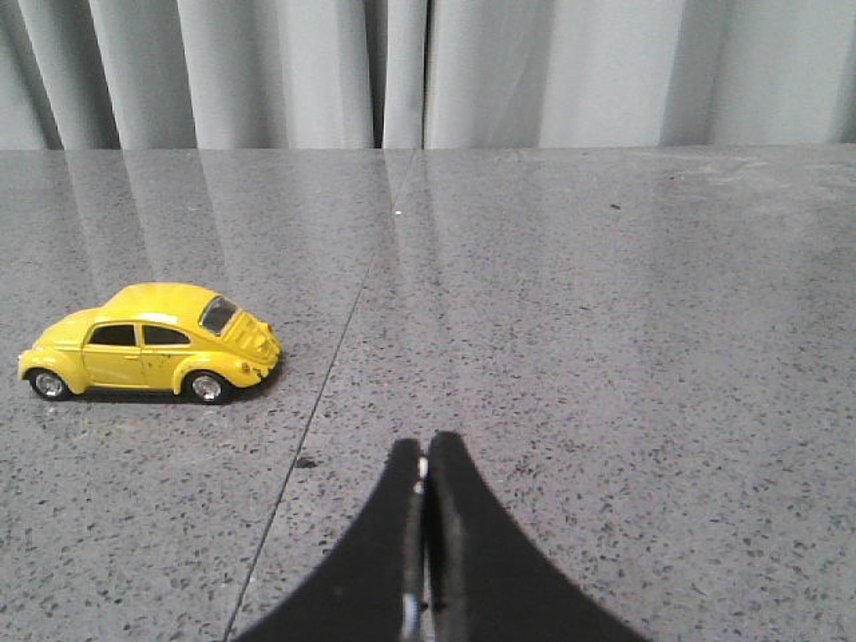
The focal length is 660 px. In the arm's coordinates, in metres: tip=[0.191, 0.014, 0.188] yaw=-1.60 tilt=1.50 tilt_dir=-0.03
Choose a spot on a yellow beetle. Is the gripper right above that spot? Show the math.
Yellow beetle: at (177, 337)
Spot straight below the gripper: below the image
Error right in the image: about -0.108 m
Error up in the image: about 0.148 m
Image right, in the arm's axes = (cos(yaw), sin(yaw)) = (cos(-1.60), sin(-1.60)) = (-0.029, -1.000)
Image up, in the arm's axes = (-sin(yaw), cos(yaw)) = (1.000, -0.029)
Move = error right * image right + error up * image up = -0.108 * (-0.029, -1.000) + 0.148 * (1.000, -0.029) = (0.151, 0.104) m
New position = tip + move = (0.191, 0.014) + (0.151, 0.104) = (0.342, 0.118) m
Distance to move = sqrt(0.151^2 + 0.104^2) = 0.183 m
Lined up (within 0.02 m)? 0.183 >= 0.02, so no
